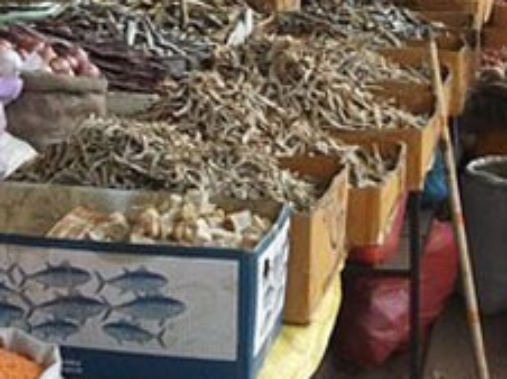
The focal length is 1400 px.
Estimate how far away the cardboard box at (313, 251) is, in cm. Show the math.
Edge pixels: (316, 155), (309, 324)
True size ≈ 38.1 cm
Apparent size = √((316 - 309)² + (324 - 155)²) = 169 px
Depth = focal length · true size / apparent size = 1400 · 38.1 / 169 = 315.6 cm
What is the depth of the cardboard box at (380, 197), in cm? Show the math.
Edge pixels: (375, 141), (369, 251)
True size ≈ 29.5 cm
Apparent size = √((375 - 369)² + (251 - 141)²) = 110 px
Depth = focal length · true size / apparent size = 1400 · 29.5 / 110 = 375.5 cm
